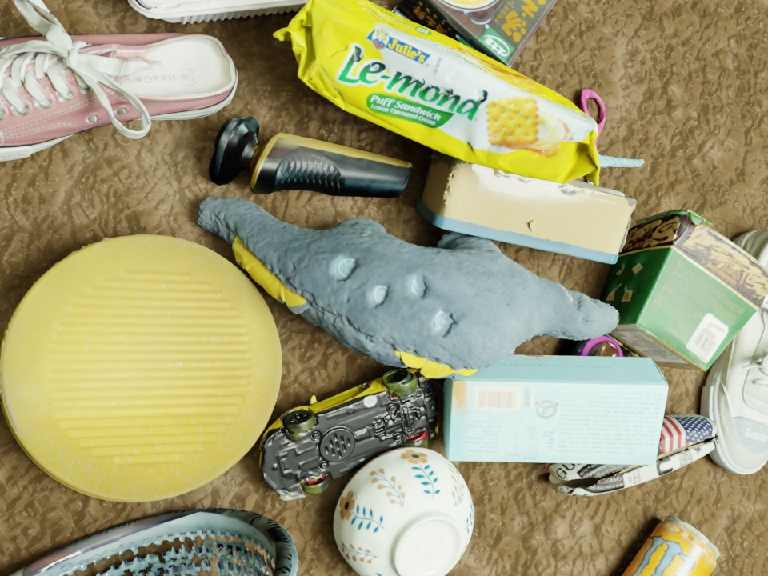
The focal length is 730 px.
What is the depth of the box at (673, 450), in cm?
65.1
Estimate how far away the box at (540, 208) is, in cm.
62.0
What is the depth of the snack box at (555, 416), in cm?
59.7
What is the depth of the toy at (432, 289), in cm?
56.2
